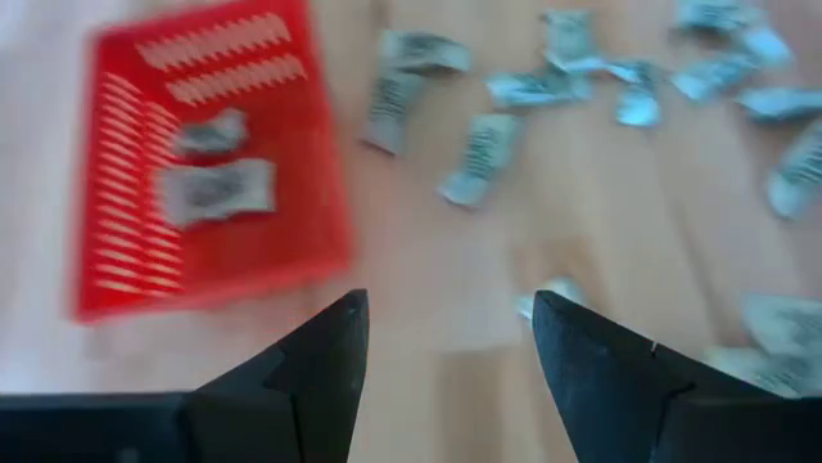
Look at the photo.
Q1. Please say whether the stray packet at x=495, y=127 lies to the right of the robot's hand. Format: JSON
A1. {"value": true}

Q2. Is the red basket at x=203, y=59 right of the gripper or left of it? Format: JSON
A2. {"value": "left"}

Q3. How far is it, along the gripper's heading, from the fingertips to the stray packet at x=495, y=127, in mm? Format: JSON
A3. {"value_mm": 138}

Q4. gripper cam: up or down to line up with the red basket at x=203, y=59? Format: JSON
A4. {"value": "up"}

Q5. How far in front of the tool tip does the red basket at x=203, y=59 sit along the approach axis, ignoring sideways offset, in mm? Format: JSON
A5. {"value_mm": 149}

